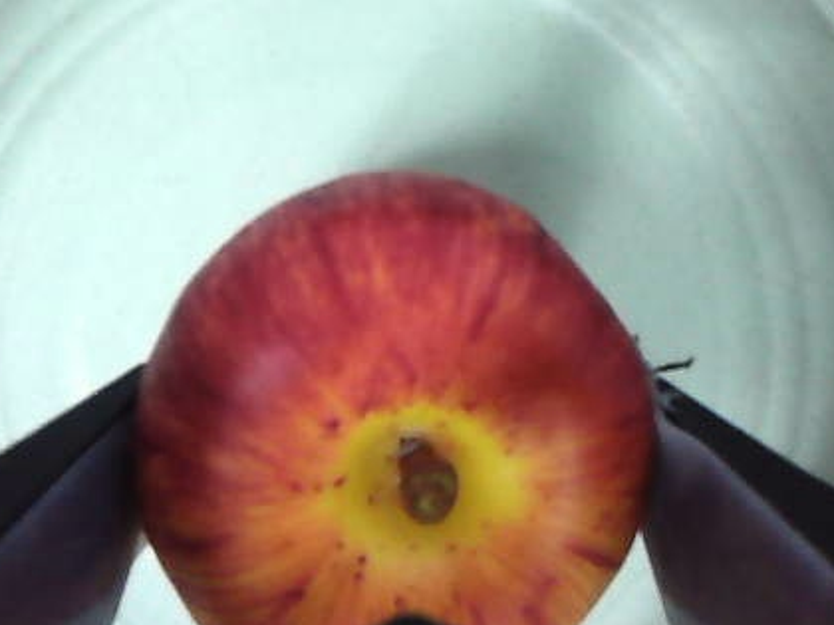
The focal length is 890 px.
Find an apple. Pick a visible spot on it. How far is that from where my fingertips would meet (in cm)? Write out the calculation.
Where the fingertips would meet: pixel (396, 390), depth ≈ 13.4 cm
Apple: pixel (396, 407), depth ≈ 9.4 cm
Forward = object depth - fingertip depth = 9.4 - 13.4 = -4.0 cm
Right of the fingertips ≈ 0.0 cm
Down from the fingertips ≈ -0.6 cm
Straight-line distance = √(forward² + right² + down²) = √((-4.0)² + 0.0² + (-0.6)²) = 4.0 cm
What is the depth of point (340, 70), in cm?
17.1
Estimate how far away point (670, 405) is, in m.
0.117
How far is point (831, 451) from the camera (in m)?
0.158
